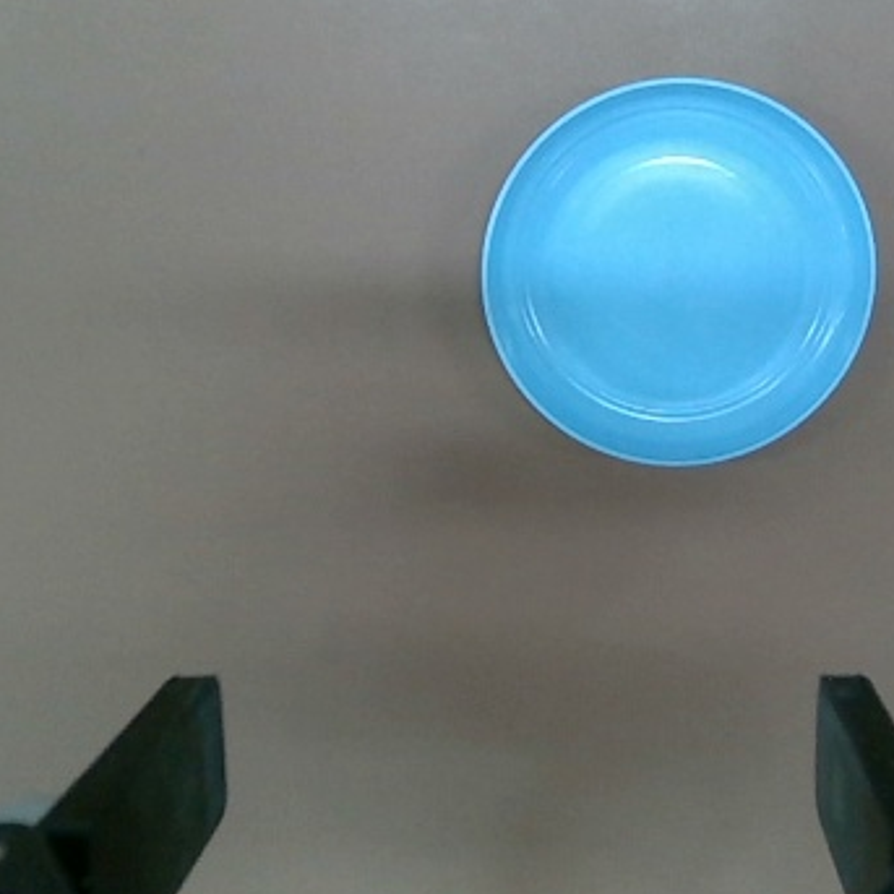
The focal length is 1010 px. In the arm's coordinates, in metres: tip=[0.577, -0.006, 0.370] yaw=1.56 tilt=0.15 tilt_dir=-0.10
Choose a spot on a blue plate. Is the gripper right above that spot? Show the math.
Blue plate: pixel (681, 269)
Going straight down, the gripper lands at: (575, 272)
Gap right in the picture ≈ 0.054 m
Gap up in the picture ≈ 0.001 m
Picture right, in the arm's axes = (cos(yaw), sin(yaw)) = (cos(1.56), sin(1.56)) = (0.011, 1.000)
Picture up, in the arm's axes = (-sin(yaw), cos(yaw)) = (-1.000, 0.011)
Move = gap right × picture right + gap up × picture up = 0.054 × (0.011, 1.000) + 0.001 × (-1.000, 0.011) = (0.000, 0.054) m
New position = tip + move = (0.577, -0.006) + (0.000, 0.054) = (0.577, 0.048) m
Length of the move = √(0.000² + 0.054²) = 0.054 m
Lined up (within 0.02 m)? 0.054 ≥ 0.02, so no
